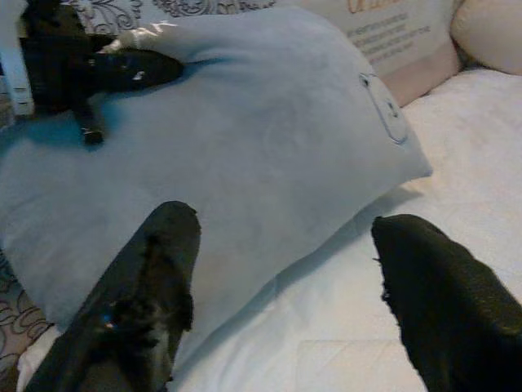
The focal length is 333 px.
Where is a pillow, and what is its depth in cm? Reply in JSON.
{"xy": [268, 155], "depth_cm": 28.4}
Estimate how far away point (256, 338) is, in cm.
27.1
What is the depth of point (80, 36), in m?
0.215
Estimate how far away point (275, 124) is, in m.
0.287
